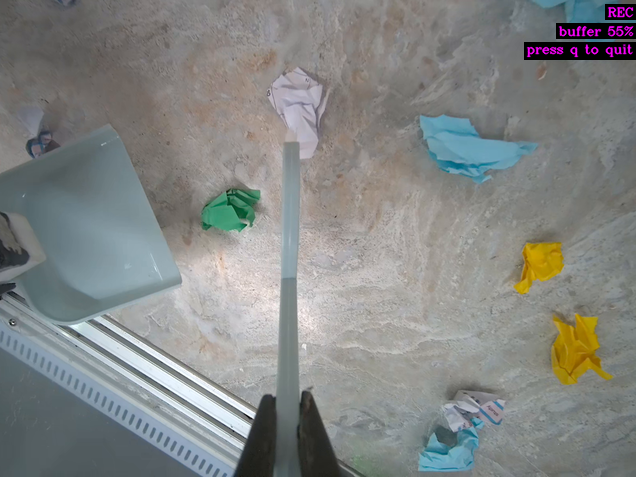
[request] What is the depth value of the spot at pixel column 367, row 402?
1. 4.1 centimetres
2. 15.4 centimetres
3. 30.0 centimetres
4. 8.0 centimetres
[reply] 3
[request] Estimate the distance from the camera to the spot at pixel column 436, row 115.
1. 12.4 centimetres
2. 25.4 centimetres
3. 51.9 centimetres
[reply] 2
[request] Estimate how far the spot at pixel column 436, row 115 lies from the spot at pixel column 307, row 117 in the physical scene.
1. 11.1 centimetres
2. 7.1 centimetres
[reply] 1
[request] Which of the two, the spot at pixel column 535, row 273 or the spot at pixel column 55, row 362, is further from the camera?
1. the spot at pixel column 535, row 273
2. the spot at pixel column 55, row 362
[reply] 2
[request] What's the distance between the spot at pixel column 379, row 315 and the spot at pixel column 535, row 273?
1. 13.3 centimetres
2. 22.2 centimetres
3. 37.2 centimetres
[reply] 1
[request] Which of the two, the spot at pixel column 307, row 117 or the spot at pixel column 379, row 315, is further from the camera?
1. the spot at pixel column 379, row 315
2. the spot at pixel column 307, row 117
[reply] 1
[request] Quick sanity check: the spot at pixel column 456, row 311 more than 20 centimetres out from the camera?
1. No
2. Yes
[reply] 2
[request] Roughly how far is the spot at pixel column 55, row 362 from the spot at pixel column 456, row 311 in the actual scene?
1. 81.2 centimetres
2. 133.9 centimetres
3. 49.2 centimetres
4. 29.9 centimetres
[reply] 3
